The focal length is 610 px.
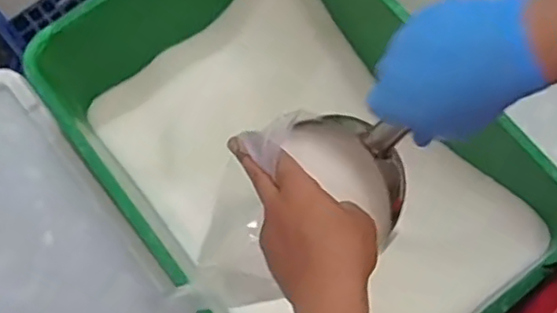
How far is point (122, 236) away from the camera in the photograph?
0.822 metres

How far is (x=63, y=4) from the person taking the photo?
1655 mm

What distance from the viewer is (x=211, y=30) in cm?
99.9

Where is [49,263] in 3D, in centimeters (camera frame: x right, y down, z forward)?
(-30.2, 14.5, 82.4)

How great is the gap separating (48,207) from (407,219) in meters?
0.484

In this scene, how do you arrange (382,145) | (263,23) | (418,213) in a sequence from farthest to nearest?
1. (263,23)
2. (418,213)
3. (382,145)

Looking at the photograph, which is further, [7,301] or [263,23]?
[263,23]

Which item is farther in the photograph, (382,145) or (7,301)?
(7,301)

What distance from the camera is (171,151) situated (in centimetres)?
100.7

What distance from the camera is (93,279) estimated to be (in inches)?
31.91

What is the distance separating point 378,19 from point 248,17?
0.202 metres

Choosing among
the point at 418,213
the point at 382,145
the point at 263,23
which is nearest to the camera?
the point at 382,145

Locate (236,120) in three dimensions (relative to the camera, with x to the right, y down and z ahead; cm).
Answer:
(-6.6, -5.5, 101.0)

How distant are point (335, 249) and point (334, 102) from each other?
0.578 m

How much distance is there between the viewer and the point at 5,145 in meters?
0.919

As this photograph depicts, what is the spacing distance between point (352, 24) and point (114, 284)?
51.6 centimetres

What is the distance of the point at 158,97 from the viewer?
100.8cm

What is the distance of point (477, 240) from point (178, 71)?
537 mm

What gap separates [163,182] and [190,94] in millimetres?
148

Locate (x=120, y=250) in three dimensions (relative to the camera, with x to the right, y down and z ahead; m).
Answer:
(-0.207, 0.126, 0.815)

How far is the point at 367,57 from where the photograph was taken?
3.157 ft

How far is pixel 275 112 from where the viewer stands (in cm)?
100.3
